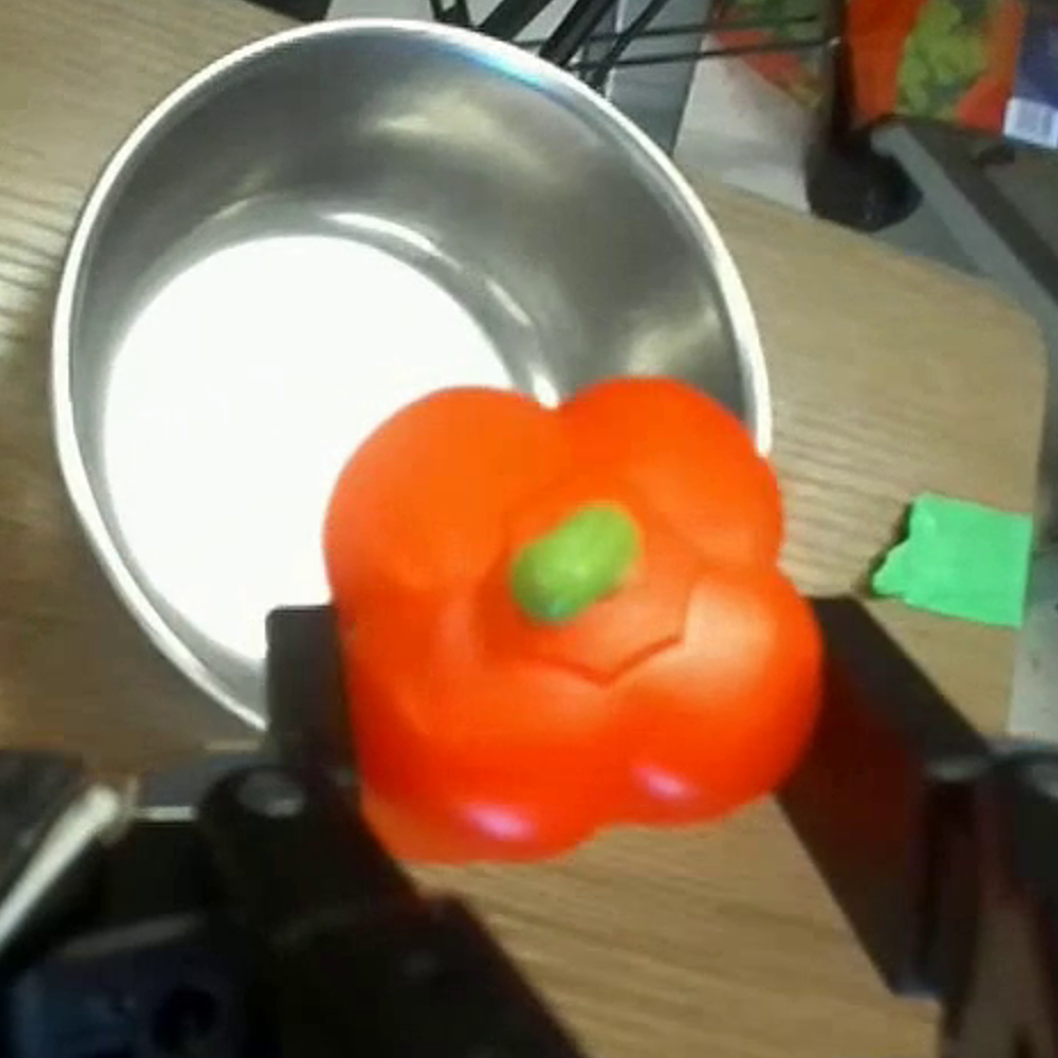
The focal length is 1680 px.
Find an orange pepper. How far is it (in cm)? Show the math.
Pixel: (572, 618)
Edge pixels: (343, 646), (786, 580)
Size in the image = sqrt((786 - 343)^2 + (646 - 580)^2) = 448 px
Actual size: about 4.2 cm
Depth = focal length * actual size / size in the image = 1680 * 4.2 / 448 = 15.8 cm
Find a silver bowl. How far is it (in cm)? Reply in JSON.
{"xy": [389, 225], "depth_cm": 31.3}
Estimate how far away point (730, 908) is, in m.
0.318
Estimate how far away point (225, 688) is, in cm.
25.0
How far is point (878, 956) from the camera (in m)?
0.146
